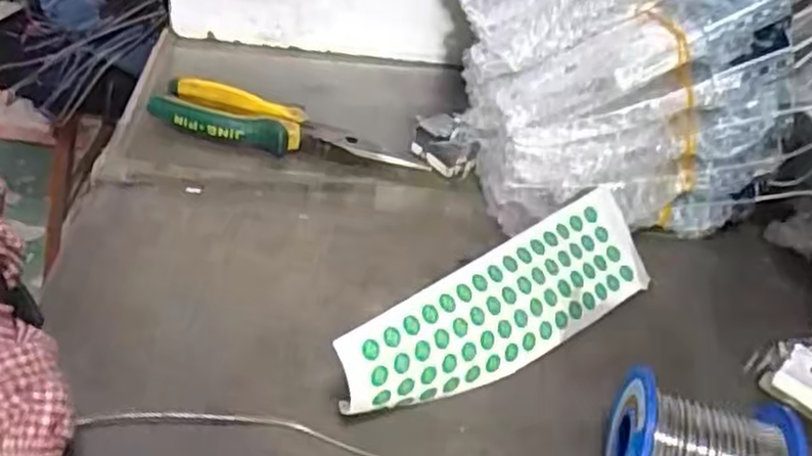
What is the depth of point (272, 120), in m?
0.527
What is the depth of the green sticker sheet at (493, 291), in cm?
40.3
